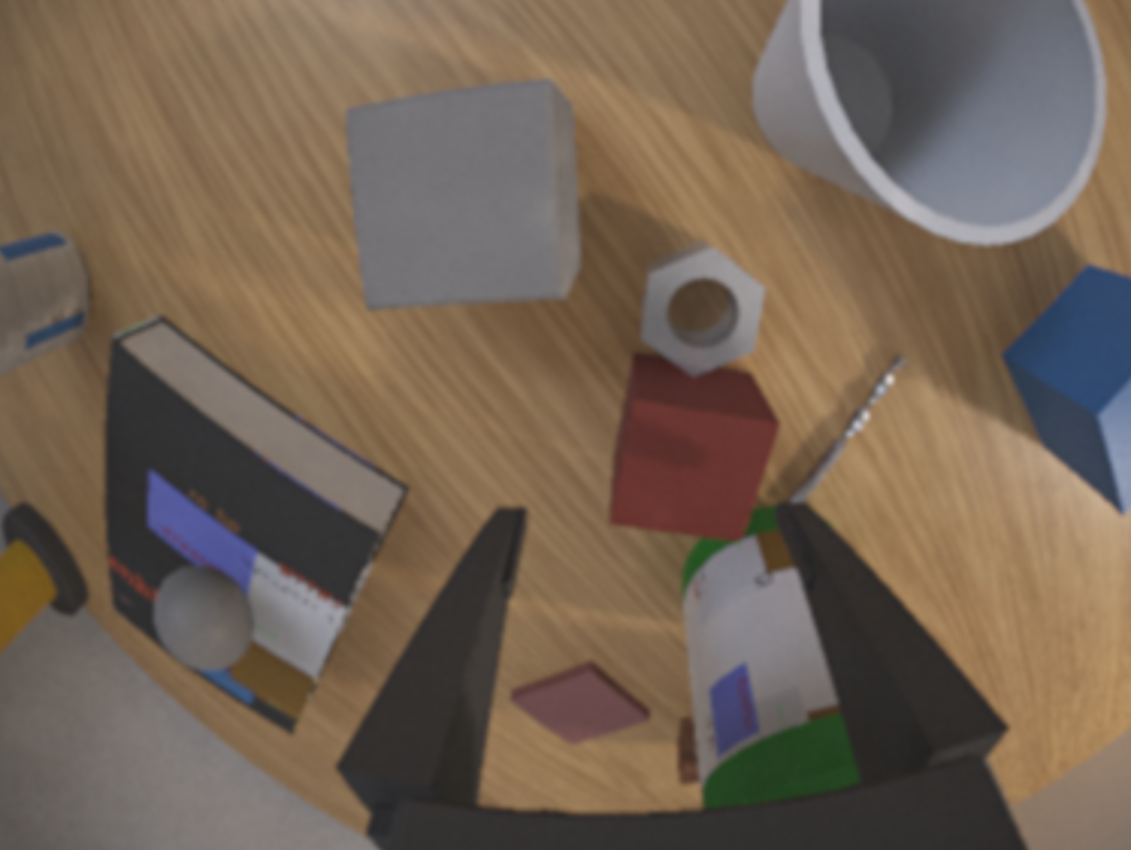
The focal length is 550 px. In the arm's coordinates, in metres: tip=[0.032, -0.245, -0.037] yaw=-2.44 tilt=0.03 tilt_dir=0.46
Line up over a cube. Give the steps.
Cube: pixel (690, 449)
Where the gripper would land: (651, 487)
Offset right in the picture: about 0.010 m
Offset up in the picture: about 0.011 m
Picture right, in the arm's axes = (cos(yaw), sin(yaw)) = (cos(-2.44), sin(-2.44)) = (-0.764, -0.645)
Picture up, in the arm's axes = (-sin(yaw), cos(yaw)) = (0.645, -0.764)
Move = offset right * picture right + offset up * picture up = 0.010 * (-0.764, -0.645) + 0.011 * (0.645, -0.764) = (-0.001, -0.015) m
Target = tip + move = (0.032, -0.245) + (-0.001, -0.015) = (0.031, -0.260) m
Distance to move = sqrt((-0.001)^2 + (-0.015)^2) = 0.015 m
Already lined up (within 0.02 m)? 0.015 < 0.02, so yes
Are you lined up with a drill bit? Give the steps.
Drill bit: pixel (842, 443)
Where the gripper would land: (651, 487)
Offset right in the picture: about 0.067 m
Offset up in the picture: about -0.006 m (measured in the arm's xy plane; from this camera angle, the point appears above the landing spot)
Picture right, in the arm's axes = (cos(yaw), sin(yaw)) = (cos(-2.44), sin(-2.44)) = (-0.764, -0.645)
Picture up, in the arm's axes = (-sin(yaw), cos(yaw)) = (0.645, -0.764)
Move = offset right * picture right + offset up * picture up = 0.067 * (-0.764, -0.645) + (-0.006) * (0.645, -0.764) = (-0.055, -0.039) m
Target = tip + move = (0.032, -0.245) + (-0.055, -0.039) = (-0.023, -0.284) m
Distance to move = sqrt((-0.055)^2 + (-0.039)^2) = 0.067 m
Lined up (within 0.02 m)? 0.067 >= 0.02, so no
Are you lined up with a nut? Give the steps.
Nut: pixel (718, 334)
Where the gripper would land: (651, 487)
Offset right in the picture: about 0.021 m
Offset up in the picture: about 0.034 m
Picture right, in the arm's axes = (cos(yaw), sin(yaw)) = (cos(-2.44), sin(-2.44)) = (-0.764, -0.645)
Picture up, in the arm's axes = (-sin(yaw), cos(yaw)) = (0.645, -0.764)
Move = offset right * picture right + offset up * picture up = 0.021 * (-0.764, -0.645) + 0.034 * (0.645, -0.764) = (0.006, -0.040) m
Target = tip + move = (0.032, -0.245) + (0.006, -0.040) = (0.038, -0.285) m
Distance to move = sqrt(0.006^2 + (-0.040)^2) = 0.040 m
Lined up (within 0.02 m)? 0.040 >= 0.02, so no
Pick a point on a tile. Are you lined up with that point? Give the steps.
Tile: pixel (582, 703)
Where the gripper would land: (651, 487)
Offset right in the picture: about -0.026 m
Offset up in the picture: about -0.143 m
Picture right, in the arm's axes = (cos(yaw), sin(yaw)) = (cos(-2.44), sin(-2.44)) = (-0.764, -0.645)
Picture up, in the arm's axes = (-sin(yaw), cos(yaw)) = (0.645, -0.764)
Move = offset right * picture right + offset up * picture up = -0.026 * (-0.764, -0.645) + (-0.143) * (0.645, -0.764) = (-0.072, 0.126) m
Target = tip + move = (0.032, -0.245) + (-0.072, 0.126) = (-0.040, -0.119) m
Distance to move = sqrt((-0.072)^2 + 0.126^2) = 0.145 m
Lined up (within 0.02 m)? 0.145 >= 0.02, so no
